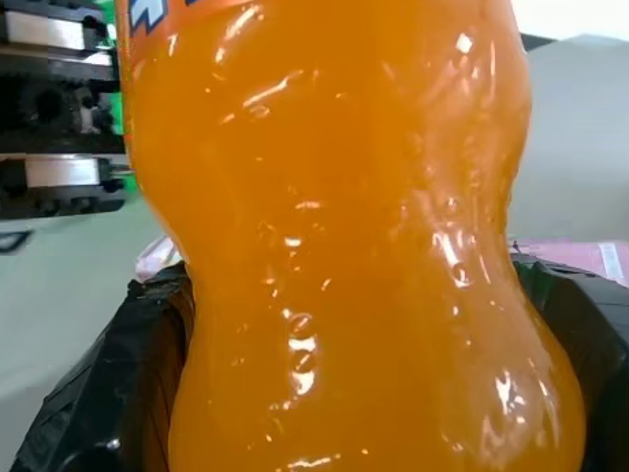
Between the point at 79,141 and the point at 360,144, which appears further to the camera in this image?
the point at 79,141

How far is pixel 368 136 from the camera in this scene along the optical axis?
0.202ft

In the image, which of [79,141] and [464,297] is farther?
[79,141]

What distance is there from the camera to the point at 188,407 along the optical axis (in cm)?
6.4

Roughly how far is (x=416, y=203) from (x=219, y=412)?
0.109 ft

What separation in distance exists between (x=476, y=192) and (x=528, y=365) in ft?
0.070

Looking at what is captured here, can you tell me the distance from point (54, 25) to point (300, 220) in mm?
92

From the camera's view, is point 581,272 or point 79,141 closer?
point 581,272

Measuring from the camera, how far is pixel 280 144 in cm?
6.2

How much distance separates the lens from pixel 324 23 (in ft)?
0.204

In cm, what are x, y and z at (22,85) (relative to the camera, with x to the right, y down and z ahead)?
(-6.4, -3.3, 11.5)

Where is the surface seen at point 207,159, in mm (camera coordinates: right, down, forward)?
(-13, -9, 65)

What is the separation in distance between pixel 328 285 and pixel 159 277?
0.100 ft

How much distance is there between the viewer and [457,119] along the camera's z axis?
65mm

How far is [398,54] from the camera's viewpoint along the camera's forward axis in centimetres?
6.2

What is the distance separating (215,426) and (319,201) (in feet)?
0.093

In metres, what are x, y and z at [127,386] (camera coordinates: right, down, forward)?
(-0.021, 0.017, 0.061)

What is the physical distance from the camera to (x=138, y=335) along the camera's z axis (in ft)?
0.221

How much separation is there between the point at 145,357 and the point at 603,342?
5.6 cm

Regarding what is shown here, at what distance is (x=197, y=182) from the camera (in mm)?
66

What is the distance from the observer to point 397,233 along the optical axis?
2.43 inches
